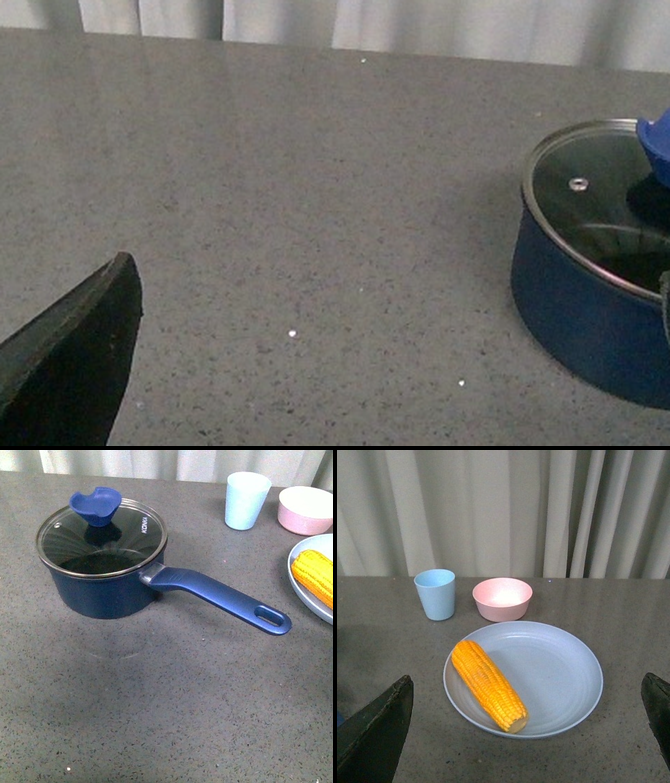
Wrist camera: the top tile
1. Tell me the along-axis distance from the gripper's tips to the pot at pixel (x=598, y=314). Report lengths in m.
roughly 0.175 m
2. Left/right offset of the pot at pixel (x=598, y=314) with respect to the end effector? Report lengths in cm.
13.1 cm to the right
